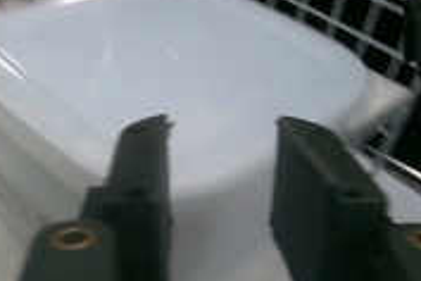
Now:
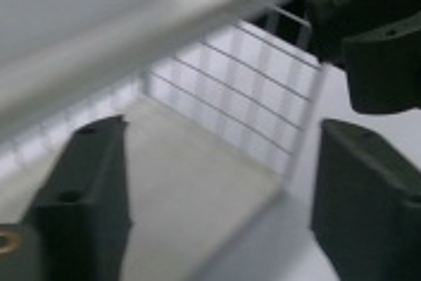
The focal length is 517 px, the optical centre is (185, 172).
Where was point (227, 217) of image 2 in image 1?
out of view
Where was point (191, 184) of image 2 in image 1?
[236, 276]
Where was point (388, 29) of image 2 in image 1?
moved
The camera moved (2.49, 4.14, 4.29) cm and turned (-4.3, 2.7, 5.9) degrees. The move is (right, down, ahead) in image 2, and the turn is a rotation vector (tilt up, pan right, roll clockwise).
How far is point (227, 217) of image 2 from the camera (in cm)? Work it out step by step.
Same point in image 1: out of view, so can't triangulate
Depth by eye ≈ 37.2 cm
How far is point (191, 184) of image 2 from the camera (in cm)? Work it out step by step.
Same point in image 1: (236, 276)
Lens distortion: small
Corrected for the turn = (236, 276) rotated by (4.3, -2.7, -5.9) degrees = (219, 231)
Shift in y = 231 - 184 = 47 px
Pixels from centre = 231 - 172 = 59 px
Depth = (focal length · move down - pixels from centre · move ahead) / shift = (517 · 4.14 - 59 · 4.29) / 47 = (2140.38 - 253.11) / 47 = 1887.27 / 47 = 40.2 cm
